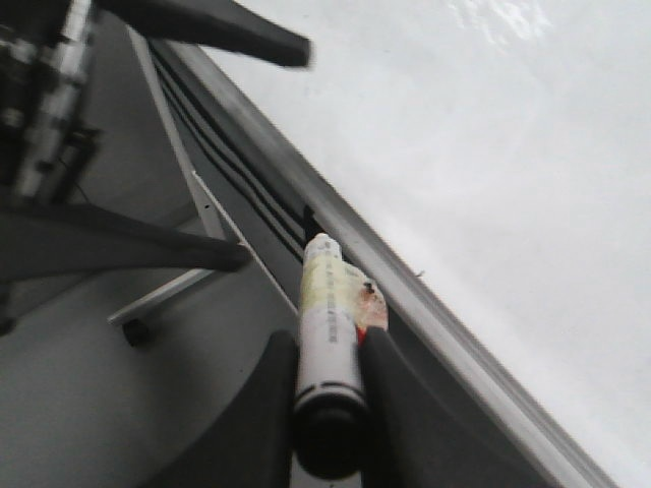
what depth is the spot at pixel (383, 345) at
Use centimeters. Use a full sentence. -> The distance between the camera and the spot at pixel (383, 345) comes out to 10.3 cm.
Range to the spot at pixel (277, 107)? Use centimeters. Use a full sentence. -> From the viewpoint of this photo, the spot at pixel (277, 107) is 33.9 cm away.
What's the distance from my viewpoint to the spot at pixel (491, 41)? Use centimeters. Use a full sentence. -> The spot at pixel (491, 41) has a depth from the camera of 22.7 cm.
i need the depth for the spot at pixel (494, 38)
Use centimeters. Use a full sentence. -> The z-distance from the camera to the spot at pixel (494, 38) is 22.7 cm.
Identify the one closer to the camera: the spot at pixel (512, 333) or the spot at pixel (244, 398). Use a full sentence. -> In this photo, of the spot at pixel (512, 333) and the spot at pixel (244, 398), the one closer to the camera is the spot at pixel (244, 398).
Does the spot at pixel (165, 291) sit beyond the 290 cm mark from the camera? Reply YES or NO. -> NO
